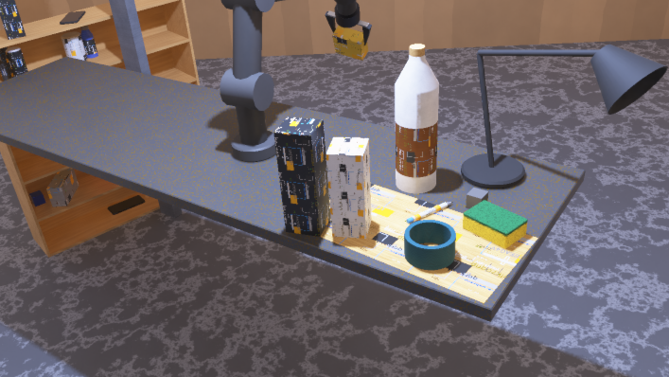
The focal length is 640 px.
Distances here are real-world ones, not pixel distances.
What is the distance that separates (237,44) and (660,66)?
858 mm

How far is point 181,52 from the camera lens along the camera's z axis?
9.112 ft

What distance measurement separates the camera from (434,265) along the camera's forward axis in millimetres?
1163

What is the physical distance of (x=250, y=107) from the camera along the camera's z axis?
150.2 cm

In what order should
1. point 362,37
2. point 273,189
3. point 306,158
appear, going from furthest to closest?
point 362,37, point 273,189, point 306,158

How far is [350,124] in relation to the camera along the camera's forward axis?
1.708m

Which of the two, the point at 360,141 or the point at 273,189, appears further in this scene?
the point at 273,189

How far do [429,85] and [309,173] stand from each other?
299 mm

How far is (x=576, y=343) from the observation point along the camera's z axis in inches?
80.40

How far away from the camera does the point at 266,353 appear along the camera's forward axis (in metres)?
2.069

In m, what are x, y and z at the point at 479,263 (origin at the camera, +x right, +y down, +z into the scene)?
(0.263, 0.137, 1.177)

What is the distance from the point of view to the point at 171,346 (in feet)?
6.958

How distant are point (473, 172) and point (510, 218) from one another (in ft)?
0.694

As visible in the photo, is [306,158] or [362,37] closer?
[306,158]

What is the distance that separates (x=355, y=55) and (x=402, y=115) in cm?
69.9

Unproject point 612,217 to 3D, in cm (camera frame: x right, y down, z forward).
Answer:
(110.8, 11.6, 261.3)

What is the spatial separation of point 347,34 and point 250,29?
534 mm

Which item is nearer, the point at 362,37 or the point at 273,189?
the point at 273,189

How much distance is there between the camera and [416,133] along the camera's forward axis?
1.320 metres

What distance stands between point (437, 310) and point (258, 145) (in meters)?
0.988

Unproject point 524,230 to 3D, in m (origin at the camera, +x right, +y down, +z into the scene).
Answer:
(0.360, 0.080, 1.232)

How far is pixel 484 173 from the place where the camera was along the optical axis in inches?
55.65

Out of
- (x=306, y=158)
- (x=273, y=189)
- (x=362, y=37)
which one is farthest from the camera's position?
(x=362, y=37)
